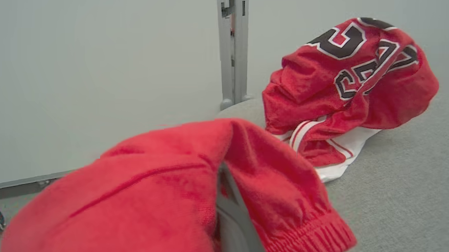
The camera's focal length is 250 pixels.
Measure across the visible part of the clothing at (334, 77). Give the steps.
Actual span ~ 12.9 cm
Edge pixels: (308, 43), (376, 132)
Span in pixels = sqrt((376 - 308)**2 + (132 - 43)**2) = 112 px
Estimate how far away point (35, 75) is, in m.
0.63
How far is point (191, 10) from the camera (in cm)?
62.6
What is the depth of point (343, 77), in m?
0.26
